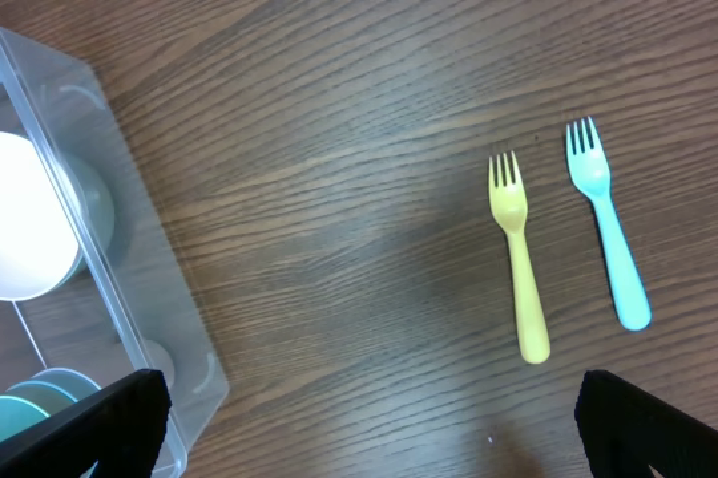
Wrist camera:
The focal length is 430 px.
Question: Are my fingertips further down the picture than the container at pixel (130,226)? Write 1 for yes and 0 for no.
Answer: 1

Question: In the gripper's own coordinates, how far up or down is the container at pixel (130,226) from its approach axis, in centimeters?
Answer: 5.1cm down

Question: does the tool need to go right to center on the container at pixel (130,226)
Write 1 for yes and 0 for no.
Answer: 0

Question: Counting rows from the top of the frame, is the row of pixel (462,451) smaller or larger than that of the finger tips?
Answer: larger

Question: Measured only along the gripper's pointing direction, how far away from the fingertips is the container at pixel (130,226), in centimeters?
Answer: approx. 21.3cm

